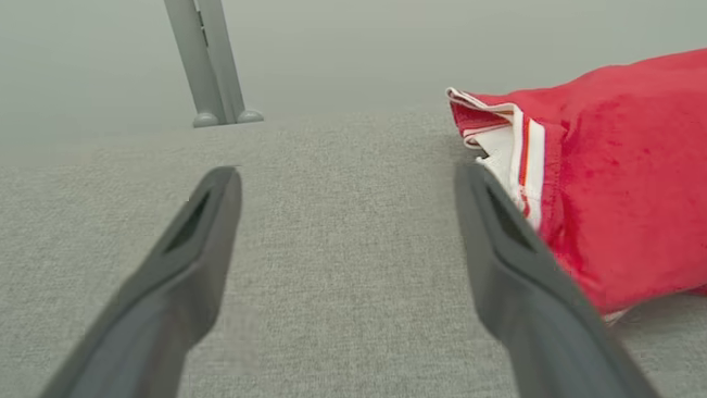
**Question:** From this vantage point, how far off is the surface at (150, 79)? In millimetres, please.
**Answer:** 761 mm

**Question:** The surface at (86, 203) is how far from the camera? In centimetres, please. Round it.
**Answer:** 38 cm

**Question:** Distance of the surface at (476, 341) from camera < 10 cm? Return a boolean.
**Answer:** False

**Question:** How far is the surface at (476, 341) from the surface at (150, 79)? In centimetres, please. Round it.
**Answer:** 66 cm

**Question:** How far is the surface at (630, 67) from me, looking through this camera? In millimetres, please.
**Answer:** 320 mm

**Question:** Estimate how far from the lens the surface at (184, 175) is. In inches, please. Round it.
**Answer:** 16 in

